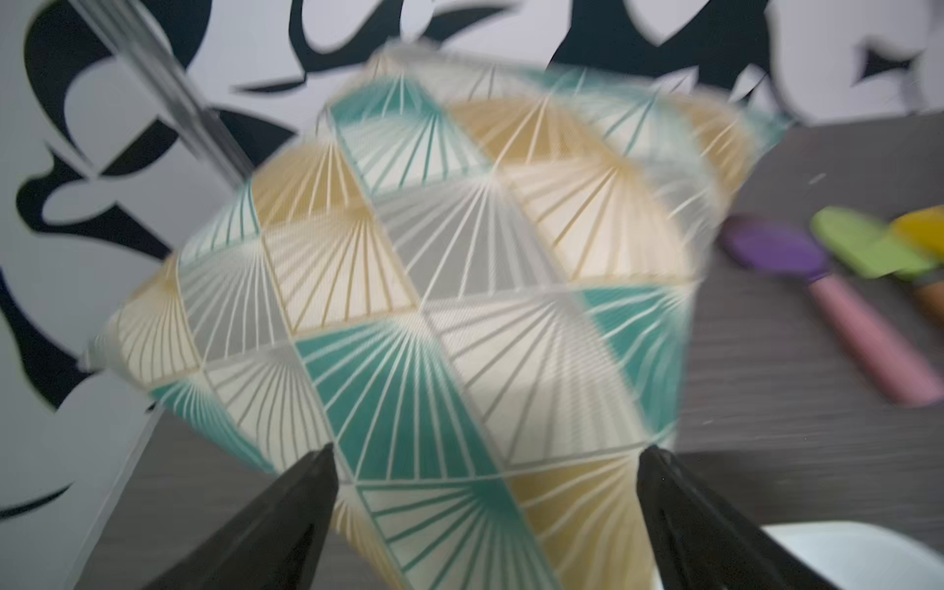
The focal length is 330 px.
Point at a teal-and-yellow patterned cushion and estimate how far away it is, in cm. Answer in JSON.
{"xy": [435, 254], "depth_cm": 14.9}
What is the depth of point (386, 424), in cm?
13.5
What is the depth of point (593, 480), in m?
0.130
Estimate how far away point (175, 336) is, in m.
0.183
